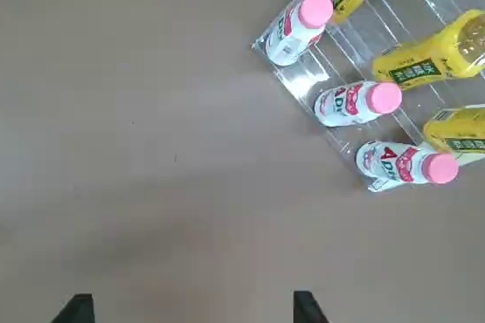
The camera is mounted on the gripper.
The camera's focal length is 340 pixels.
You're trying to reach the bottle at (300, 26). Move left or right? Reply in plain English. The lateral correction needed for the bottle at (300, 26) is to the right.
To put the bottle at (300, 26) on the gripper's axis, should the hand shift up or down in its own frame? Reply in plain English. For pointing at the bottle at (300, 26), the required vertical shift in the end effector's frame is up.
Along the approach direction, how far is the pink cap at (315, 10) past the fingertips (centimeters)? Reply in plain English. The along-axis distance from the fingertips to the pink cap at (315, 10) works out to 27.7 centimeters.
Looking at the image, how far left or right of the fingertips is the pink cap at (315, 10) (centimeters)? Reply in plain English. The lateral move that lines the hand up with the pink cap at (315, 10) is 12.9 centimeters to the right.
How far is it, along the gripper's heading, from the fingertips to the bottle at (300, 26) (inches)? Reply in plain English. In the gripper's forward direction, the gap from the tips to the bottle at (300, 26) measures 11.7 inches.
